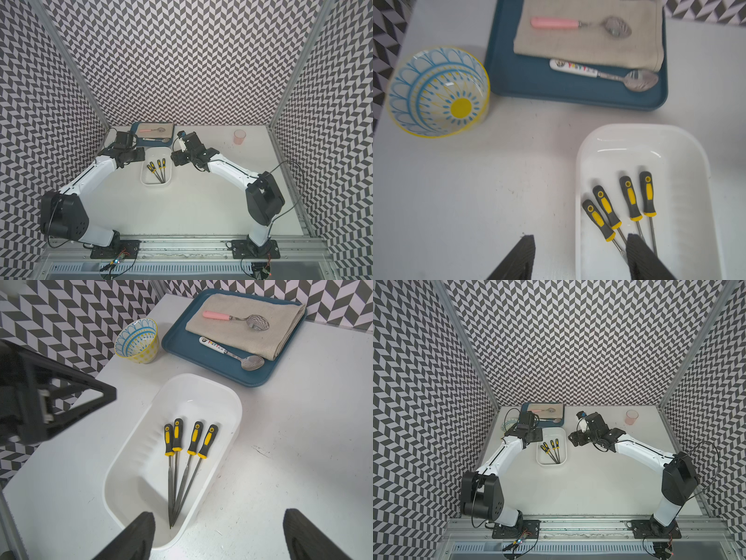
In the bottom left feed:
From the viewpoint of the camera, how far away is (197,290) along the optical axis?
1.518 ft

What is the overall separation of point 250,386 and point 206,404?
0.302ft

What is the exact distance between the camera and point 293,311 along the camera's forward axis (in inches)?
12.00

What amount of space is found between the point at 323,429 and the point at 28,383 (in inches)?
14.56

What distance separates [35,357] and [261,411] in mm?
300

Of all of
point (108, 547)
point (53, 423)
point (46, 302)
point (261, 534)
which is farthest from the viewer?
point (46, 302)

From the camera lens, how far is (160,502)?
283 mm

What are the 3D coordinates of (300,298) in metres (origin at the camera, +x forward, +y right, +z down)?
(0.306, 0.239, -0.238)

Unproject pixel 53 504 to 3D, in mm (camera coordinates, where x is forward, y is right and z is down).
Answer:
(394, -301, 181)

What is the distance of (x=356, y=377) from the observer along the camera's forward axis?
0.24 meters

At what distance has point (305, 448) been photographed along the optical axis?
0.23 meters

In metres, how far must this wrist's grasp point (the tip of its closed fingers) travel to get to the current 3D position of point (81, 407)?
0.17

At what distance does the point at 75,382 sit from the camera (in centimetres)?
18.1

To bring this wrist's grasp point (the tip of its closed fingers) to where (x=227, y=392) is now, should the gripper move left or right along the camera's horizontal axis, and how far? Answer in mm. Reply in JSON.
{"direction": "right", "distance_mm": 50}

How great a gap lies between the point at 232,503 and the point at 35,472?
51.8cm

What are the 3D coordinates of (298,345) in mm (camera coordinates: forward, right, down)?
(302, 233, -144)

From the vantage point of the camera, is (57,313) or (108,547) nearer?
(108,547)

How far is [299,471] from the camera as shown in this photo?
8.80 inches

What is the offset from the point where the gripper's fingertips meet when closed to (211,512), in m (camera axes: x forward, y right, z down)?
(0.157, 0.025, 0.087)

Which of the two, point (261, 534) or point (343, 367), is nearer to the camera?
point (261, 534)

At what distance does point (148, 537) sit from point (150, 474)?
0.24 m

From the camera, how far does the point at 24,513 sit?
0.42 meters

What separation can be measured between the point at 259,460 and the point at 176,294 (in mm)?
555

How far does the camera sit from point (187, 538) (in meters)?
0.25

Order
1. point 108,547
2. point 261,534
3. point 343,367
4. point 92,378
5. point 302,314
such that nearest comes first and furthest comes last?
point 108,547, point 92,378, point 261,534, point 343,367, point 302,314

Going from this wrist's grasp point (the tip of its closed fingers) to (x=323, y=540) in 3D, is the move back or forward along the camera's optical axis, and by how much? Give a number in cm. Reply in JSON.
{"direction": "back", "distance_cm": 3.4}

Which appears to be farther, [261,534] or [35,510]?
[35,510]
